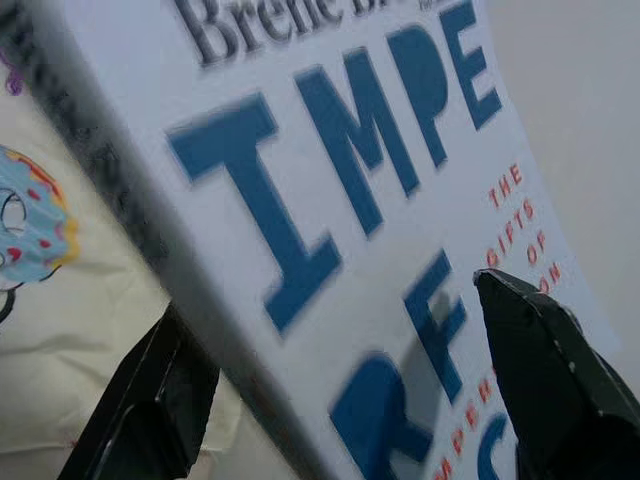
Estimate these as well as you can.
Input: From the camera's point of view, is the cover at <350, 200> or the surface at <466, 131> farther away?
Output: The surface at <466, 131>
Input: how far away is the surface at <488, 316> from the camera in this shot
In mm, please.
Output: 93 mm
Input: What's the straight distance from the surface at <466, 131> over to the cover at <350, 200> (mm)?
Output: 64 mm
Input: What's the distance from my viewpoint to the surface at <330, 209> (mm)?
Output: 91 mm
